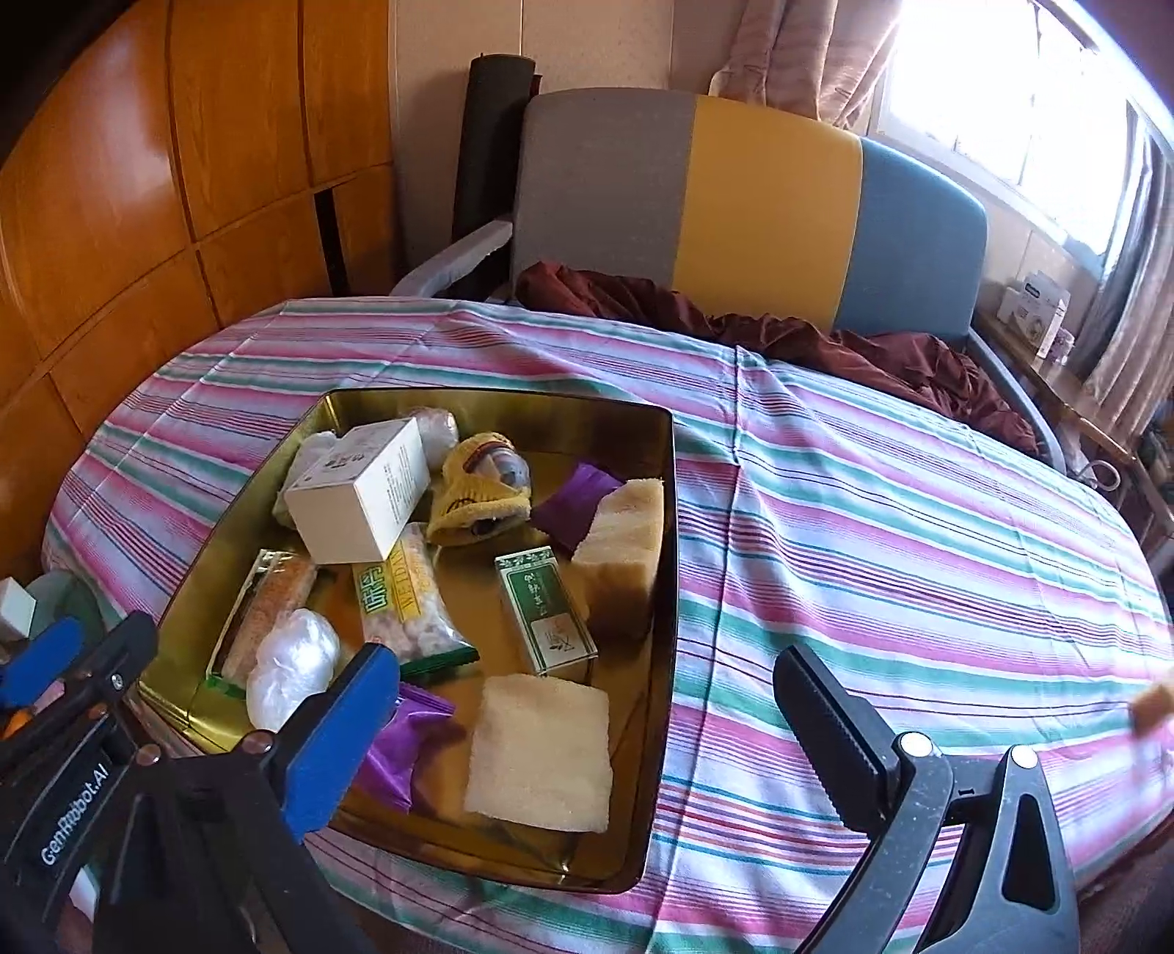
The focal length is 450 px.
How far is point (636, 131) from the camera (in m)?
0.684
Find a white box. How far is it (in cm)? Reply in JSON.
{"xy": [360, 492], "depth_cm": 20.6}
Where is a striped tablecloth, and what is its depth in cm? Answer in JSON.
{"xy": [880, 529], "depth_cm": 29.4}
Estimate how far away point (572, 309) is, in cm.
52.2
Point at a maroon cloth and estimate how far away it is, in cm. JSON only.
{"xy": [807, 338], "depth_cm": 44.9}
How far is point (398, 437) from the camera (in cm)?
25.2
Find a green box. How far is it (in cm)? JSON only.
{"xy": [543, 609], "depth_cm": 20.9}
